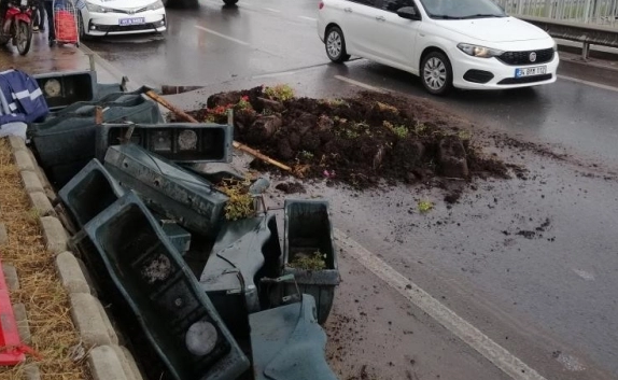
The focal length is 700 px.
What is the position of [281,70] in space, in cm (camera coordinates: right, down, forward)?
(-50, -217, 1273)

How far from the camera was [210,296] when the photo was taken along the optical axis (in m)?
4.28

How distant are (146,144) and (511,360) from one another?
357 centimetres

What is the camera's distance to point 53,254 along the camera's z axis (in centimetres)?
455

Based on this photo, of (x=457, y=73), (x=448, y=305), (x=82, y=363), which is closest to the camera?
(x=82, y=363)

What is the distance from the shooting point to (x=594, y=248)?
239 inches

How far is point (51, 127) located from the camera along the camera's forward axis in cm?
675

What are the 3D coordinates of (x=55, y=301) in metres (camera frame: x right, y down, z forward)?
(-1.46, 0.64, 3.98)

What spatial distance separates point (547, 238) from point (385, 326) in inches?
84.2

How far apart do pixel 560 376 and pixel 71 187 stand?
11.6 ft

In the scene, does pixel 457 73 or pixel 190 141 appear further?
pixel 457 73

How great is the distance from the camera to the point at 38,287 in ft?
13.5

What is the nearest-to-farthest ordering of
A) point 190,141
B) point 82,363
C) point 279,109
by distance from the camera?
point 82,363, point 190,141, point 279,109

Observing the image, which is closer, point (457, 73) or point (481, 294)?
point (481, 294)

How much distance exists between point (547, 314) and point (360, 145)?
3.24 m

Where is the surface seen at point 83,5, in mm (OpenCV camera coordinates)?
(-4967, -4057, 15159)

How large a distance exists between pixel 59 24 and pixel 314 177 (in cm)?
887

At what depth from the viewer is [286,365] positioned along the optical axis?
11.7 ft

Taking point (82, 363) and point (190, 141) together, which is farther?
point (190, 141)

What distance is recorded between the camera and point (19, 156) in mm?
6435

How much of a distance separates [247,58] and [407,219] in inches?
317

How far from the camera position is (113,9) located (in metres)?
15.1

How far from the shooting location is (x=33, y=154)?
6.96 m
